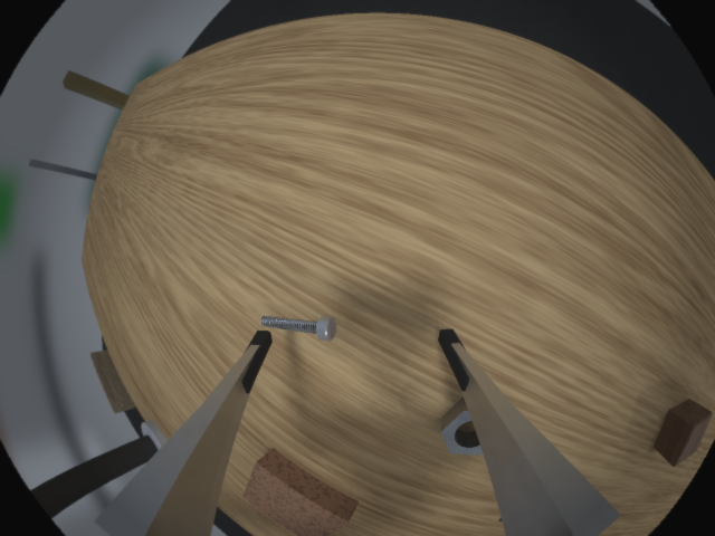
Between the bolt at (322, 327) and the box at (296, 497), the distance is 15.3 cm.
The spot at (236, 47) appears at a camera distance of 21.7 cm.
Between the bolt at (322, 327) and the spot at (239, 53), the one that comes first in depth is the bolt at (322, 327).
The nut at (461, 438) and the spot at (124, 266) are 50.1 cm apart.
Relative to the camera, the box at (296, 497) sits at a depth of 13.3 cm.
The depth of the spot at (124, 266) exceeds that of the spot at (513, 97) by 17.0 cm.
